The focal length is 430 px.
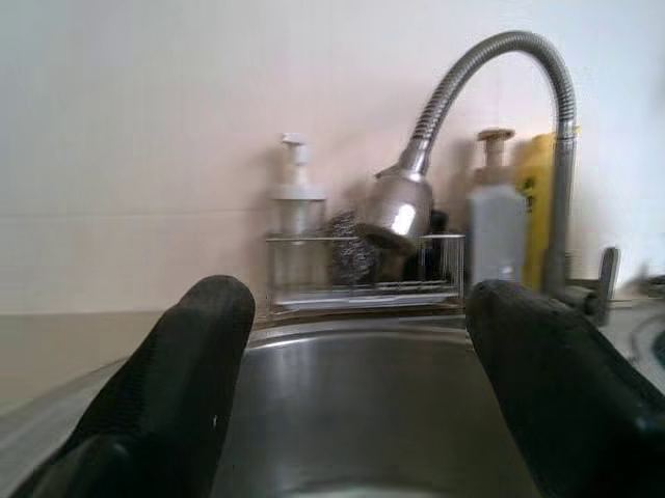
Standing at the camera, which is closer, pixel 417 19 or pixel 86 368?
pixel 86 368

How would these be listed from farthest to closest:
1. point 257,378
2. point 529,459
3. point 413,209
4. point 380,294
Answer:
point 380,294 > point 257,378 > point 413,209 > point 529,459

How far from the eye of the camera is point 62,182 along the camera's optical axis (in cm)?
44.7

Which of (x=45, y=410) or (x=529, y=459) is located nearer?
(x=529, y=459)

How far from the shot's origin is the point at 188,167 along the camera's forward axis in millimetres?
456

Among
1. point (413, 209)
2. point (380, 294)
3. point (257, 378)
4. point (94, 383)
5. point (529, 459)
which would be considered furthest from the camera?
point (380, 294)

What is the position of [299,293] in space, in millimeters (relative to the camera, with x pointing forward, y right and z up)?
(423, -36, -44)

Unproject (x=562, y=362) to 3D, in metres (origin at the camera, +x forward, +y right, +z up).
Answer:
(0.068, 0.037, -0.018)

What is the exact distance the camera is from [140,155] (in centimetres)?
45.0

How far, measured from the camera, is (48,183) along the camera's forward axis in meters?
0.45

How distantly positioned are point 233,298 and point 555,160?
370 mm

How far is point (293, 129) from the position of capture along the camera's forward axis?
1.510 feet

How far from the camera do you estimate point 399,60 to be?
46.2cm

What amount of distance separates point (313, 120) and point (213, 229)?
163mm

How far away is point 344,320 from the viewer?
417 mm

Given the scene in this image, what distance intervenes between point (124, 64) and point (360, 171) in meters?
0.27

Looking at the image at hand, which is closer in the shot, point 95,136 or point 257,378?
point 257,378

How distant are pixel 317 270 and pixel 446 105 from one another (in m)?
0.22

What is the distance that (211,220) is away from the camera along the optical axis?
0.46 m

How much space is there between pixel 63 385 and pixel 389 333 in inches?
10.41

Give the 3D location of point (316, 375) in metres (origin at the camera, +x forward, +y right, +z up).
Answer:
(0.388, -0.018, -0.116)

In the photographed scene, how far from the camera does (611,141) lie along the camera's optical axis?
49.4 centimetres

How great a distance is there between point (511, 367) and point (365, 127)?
1.362 feet
